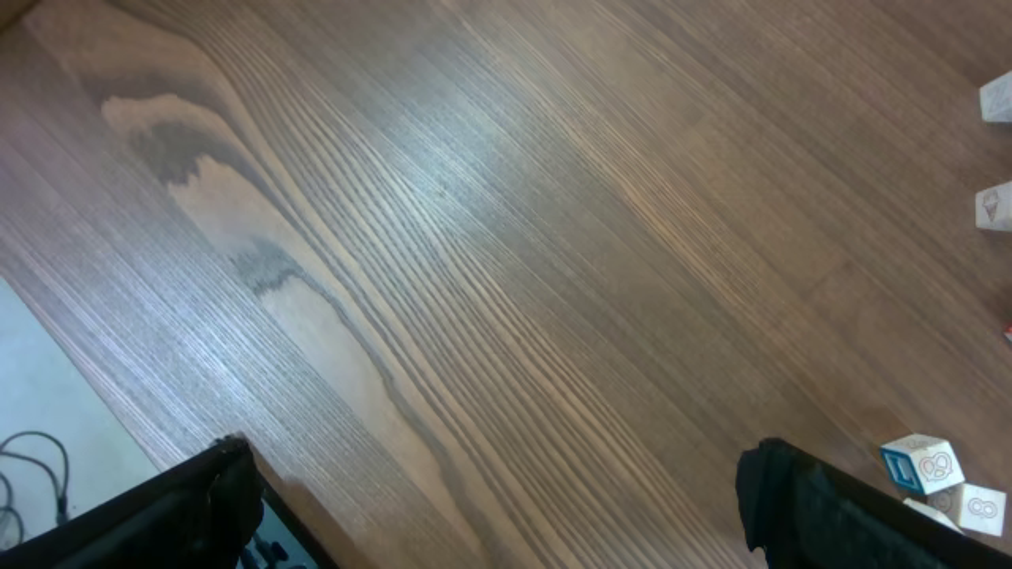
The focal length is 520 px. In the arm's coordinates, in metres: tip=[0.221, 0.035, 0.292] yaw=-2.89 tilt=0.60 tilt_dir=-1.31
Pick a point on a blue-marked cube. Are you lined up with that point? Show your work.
Blue-marked cube: at (922, 463)
Spot straight below the gripper: (507, 385)
Error right in the picture ≈ 0.292 m
Error up in the picture ≈ -0.051 m
Picture right, in the arm's axes = (cos(yaw), sin(yaw)) = (cos(-2.89), sin(-2.89)) = (-0.969, -0.249)
Picture up, in the arm's axes = (-sin(yaw), cos(yaw)) = (0.249, -0.969)
Move = error right × picture right + error up × picture up = 0.292 × (-0.969, -0.249) + (-0.051) × (0.249, -0.969) = (-0.296, -0.023) m
New position = tip + move = (0.221, 0.035) + (-0.296, -0.023) = (-0.075, 0.012) m
Distance to move = √((-0.296)² + (-0.023)²) = 0.297 m
Lined up (within 0.02 m)? 0.297 ≥ 0.02, so no
